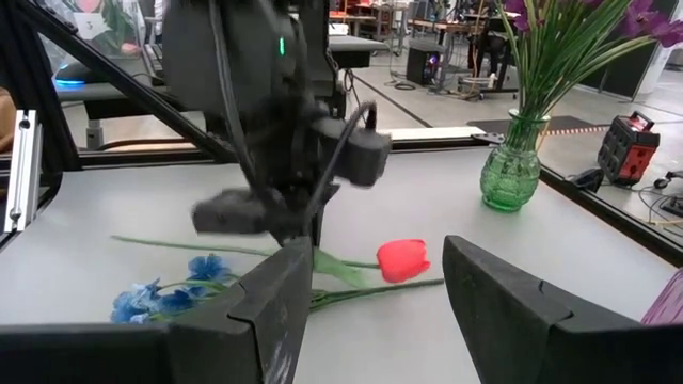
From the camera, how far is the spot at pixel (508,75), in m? 4.561
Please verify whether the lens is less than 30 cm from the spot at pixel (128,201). no
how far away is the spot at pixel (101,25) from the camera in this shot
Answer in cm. 89.6
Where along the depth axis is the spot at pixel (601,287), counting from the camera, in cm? 36.0
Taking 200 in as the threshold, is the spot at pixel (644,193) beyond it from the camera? no
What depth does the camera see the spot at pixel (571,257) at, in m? 0.402
